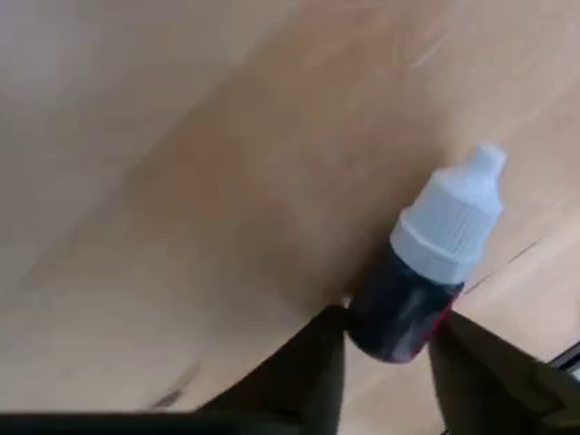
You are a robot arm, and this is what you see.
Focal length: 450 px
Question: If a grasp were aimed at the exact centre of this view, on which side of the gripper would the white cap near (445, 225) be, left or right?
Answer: Right.

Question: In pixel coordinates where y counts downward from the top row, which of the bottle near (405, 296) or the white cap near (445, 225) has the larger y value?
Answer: The bottle.

